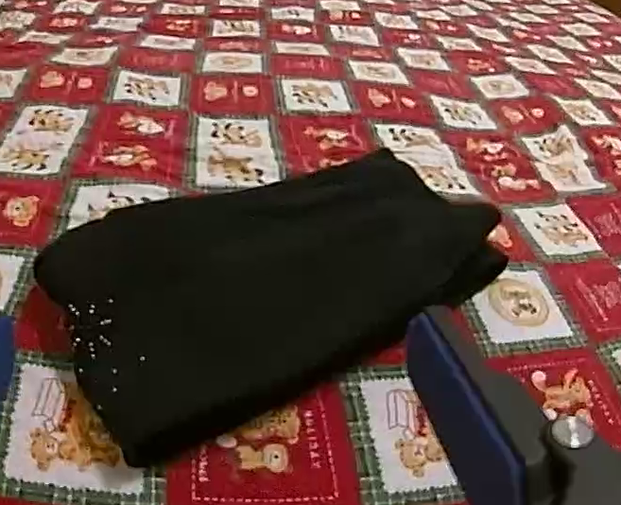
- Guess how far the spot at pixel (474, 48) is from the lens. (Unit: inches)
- 36.5 in
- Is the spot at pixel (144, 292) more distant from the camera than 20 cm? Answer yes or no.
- yes
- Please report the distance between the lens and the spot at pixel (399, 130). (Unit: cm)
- 62.2 cm
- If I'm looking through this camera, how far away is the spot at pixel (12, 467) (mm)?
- 254 mm
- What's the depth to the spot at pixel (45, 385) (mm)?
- 294 mm
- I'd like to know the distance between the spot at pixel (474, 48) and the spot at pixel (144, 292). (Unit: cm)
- 80.8 cm
